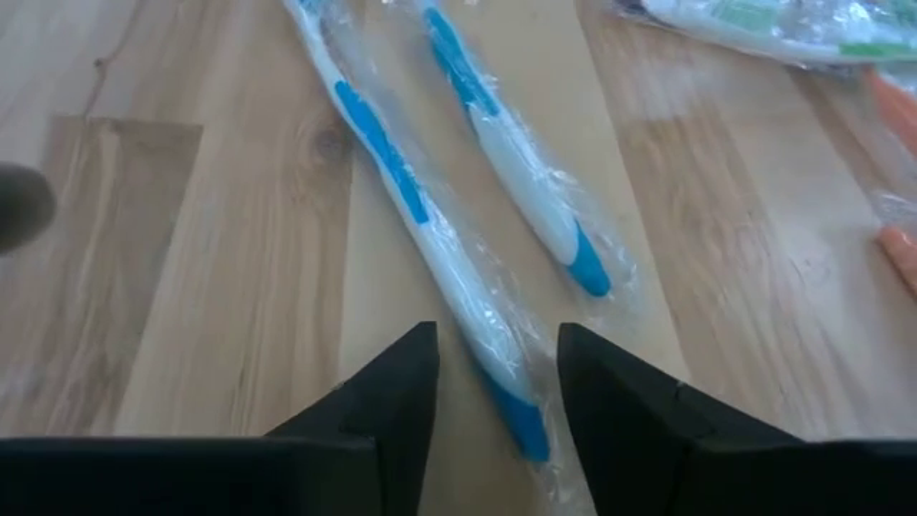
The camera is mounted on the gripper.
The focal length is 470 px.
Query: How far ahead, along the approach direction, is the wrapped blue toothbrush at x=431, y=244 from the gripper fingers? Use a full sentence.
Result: Looking down the gripper's axis, the fingertips are behind the wrapped blue toothbrush at x=431, y=244 by 0.7 cm.
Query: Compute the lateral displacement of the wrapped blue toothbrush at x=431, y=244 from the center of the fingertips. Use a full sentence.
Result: For the fingers to line up with the wrapped blue toothbrush at x=431, y=244, the hand should shift 1.7 cm to the left.
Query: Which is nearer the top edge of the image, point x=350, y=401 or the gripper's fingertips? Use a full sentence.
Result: The gripper's fingertips are nearer the top of the image than point x=350, y=401.
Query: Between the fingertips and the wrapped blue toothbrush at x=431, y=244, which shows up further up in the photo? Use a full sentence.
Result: The wrapped blue toothbrush at x=431, y=244 is further up in the photo.
